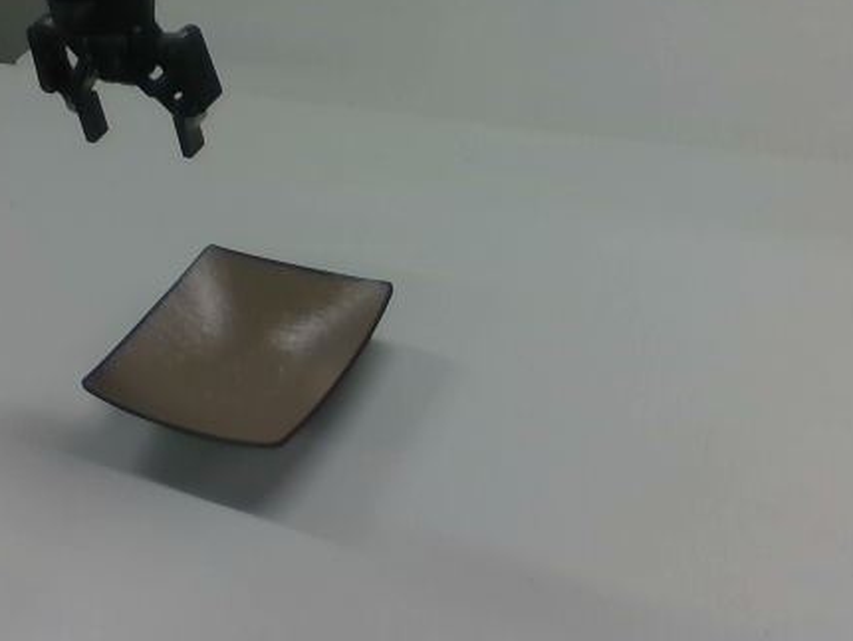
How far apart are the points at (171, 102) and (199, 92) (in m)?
0.027
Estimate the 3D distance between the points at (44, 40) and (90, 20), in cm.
8.3
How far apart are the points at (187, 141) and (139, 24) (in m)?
0.099
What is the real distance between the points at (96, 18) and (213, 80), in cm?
9.6
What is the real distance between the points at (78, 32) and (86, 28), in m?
0.008
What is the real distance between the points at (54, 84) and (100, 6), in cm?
12.0
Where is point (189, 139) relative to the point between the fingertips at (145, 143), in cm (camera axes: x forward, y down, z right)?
-3.6, -0.2, 3.7
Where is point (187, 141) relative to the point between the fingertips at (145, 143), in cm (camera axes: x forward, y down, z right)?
-3.8, -0.1, 3.6
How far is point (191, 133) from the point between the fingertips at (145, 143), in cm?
5.7
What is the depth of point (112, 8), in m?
0.827
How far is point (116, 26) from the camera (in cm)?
83.4
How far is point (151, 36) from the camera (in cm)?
85.9
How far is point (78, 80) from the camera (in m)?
0.898
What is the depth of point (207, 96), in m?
0.867
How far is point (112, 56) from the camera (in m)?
0.861
